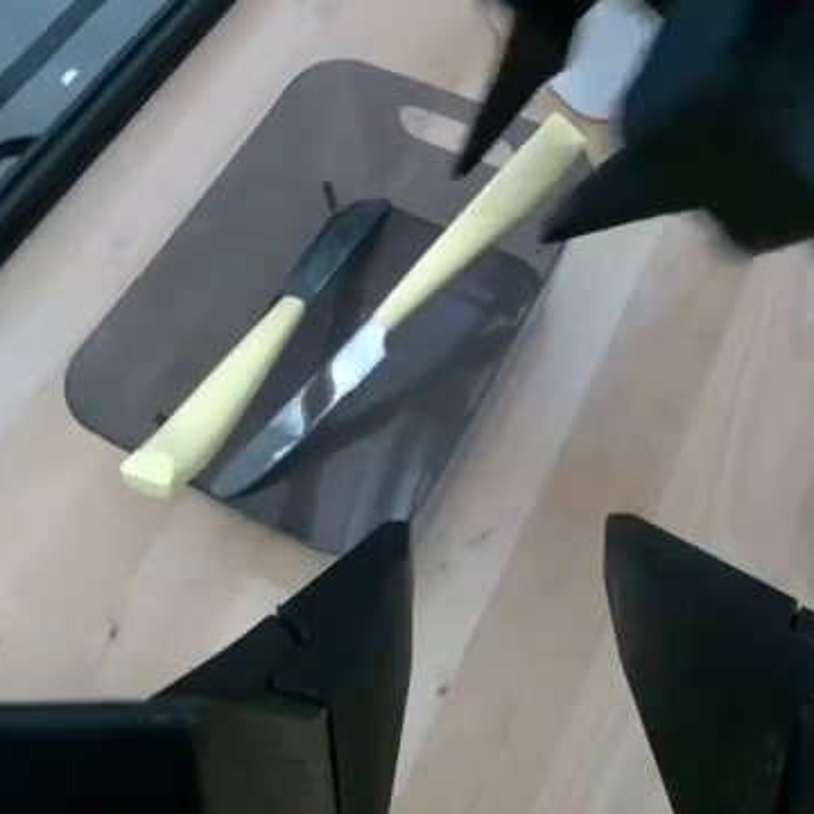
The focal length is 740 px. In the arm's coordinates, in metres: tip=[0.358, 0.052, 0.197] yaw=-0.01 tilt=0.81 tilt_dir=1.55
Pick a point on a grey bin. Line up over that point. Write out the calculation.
Grey bin: at (193, 295)
Going straight down, the gripper lands at: (457, 688)
Error right in the picture: about -0.107 m
Error up in the picture: about 0.146 m
Picture right, in the arm's axes = (cos(yaw), sin(yaw)) = (cos(-0.01), sin(-0.01)) = (1.000, -0.010)
Picture up, in the arm's axes = (-sin(yaw), cos(yaw)) = (0.010, 1.000)
Move = error right * picture right + error up * picture up = -0.107 * (1.000, -0.010) + 0.146 * (0.010, 1.000) = (-0.106, 0.147) m
Goal = tip + move = (0.358, 0.052) + (-0.106, 0.147) = (0.252, 0.199) m
Distance to move = sqrt((-0.106)^2 + 0.147^2) = 0.181 m
Lined up before moving (within 0.02 m)? 0.181 >= 0.02, so no
